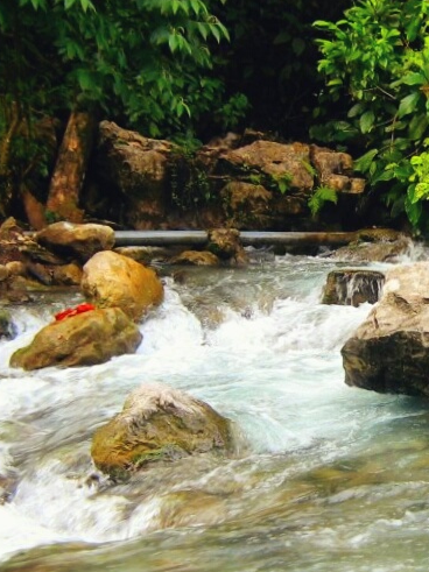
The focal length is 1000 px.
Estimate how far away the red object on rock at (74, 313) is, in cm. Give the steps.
Edge pixels: (54, 318), (93, 304)
Physical size ≈ 31.9 cm
Size in the image = sqrt((93 - 54)^2 + (318 - 304)^2) = 41 px
Depth = focal length * physical size / size in the image = 1000 * 31.9 / 41 = 778.0 cm
